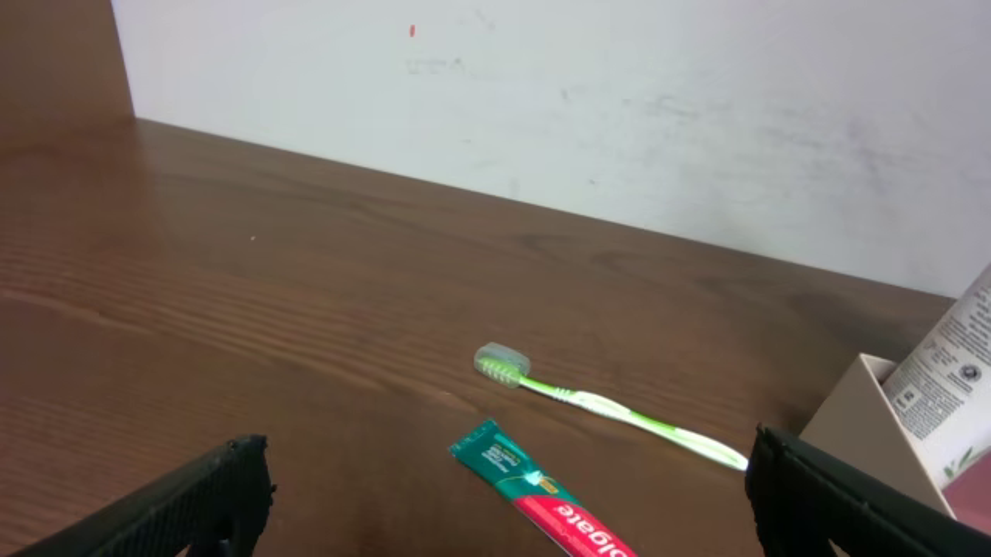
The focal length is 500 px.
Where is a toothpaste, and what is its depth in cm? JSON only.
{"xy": [486, 451], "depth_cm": 29.0}
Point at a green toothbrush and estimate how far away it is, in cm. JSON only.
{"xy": [500, 362], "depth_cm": 35.4}
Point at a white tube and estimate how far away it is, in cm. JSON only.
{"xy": [937, 387], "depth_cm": 24.1}
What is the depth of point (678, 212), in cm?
60.3
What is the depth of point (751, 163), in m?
0.561
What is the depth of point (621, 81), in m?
0.539
